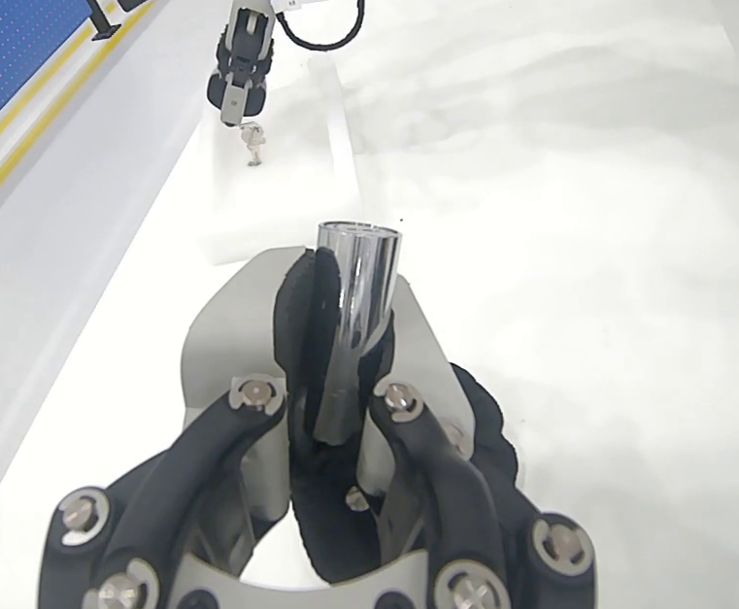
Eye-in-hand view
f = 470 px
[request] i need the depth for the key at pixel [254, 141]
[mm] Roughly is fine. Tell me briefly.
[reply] Close to 479 mm.
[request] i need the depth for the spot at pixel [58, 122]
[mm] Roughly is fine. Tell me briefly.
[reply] Close to 1936 mm.
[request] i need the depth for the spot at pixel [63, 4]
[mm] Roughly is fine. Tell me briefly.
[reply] Close to 2111 mm.
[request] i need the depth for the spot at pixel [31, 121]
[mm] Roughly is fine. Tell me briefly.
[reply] Close to 2003 mm.
